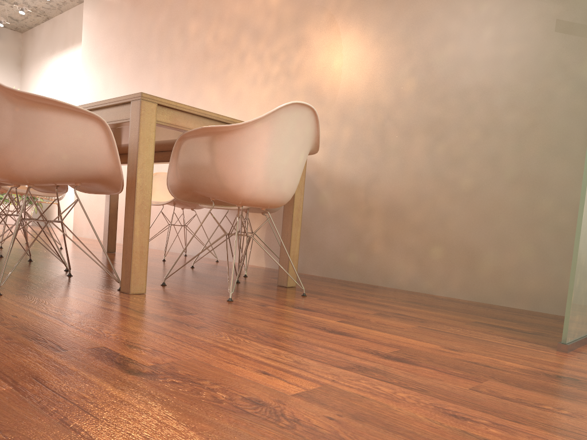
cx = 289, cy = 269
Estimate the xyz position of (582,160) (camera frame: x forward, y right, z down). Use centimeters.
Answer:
(249, 144, -54)

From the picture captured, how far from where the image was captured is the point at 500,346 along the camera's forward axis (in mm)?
1654

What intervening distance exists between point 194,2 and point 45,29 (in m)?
5.29

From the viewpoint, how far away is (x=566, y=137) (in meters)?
2.54

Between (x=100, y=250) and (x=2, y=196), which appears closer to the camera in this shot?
(x=100, y=250)

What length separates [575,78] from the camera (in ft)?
8.23

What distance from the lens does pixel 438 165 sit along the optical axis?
3.00 meters

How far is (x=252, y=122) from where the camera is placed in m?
2.08

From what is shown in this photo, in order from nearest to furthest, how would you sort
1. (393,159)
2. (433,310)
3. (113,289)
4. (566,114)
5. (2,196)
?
(113,289) → (433,310) → (566,114) → (393,159) → (2,196)

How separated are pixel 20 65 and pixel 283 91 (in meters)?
7.57

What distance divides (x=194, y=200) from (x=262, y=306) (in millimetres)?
763

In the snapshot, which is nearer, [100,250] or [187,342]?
[187,342]

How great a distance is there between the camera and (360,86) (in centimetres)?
336

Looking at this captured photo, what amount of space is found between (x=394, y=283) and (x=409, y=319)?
118cm

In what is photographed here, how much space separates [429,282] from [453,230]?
342mm

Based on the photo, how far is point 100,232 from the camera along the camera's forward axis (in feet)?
18.9

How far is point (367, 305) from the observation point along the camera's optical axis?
92.5 inches

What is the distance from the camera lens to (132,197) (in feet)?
6.73

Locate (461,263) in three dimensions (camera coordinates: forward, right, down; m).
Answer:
(2.90, 0.99, -0.03)

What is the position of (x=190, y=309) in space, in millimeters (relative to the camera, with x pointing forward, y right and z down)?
(1856, -364, 147)

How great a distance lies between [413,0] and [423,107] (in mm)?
673

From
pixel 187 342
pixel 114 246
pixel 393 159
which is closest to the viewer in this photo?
pixel 187 342
